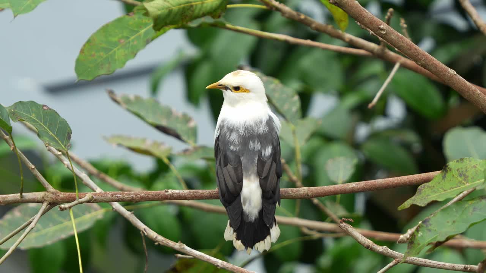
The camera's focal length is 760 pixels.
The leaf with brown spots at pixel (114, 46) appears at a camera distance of 0.899 m.
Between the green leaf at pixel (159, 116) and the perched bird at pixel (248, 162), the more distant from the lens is the green leaf.
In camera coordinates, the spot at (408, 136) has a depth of 1.419 m.
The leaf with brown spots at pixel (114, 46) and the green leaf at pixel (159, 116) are 0.176 m apart.
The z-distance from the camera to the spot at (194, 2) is 0.839 m.
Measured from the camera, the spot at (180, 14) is 0.828 m away.
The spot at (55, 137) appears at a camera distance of 0.794 m.
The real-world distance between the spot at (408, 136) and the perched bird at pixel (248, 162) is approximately 0.613 m.
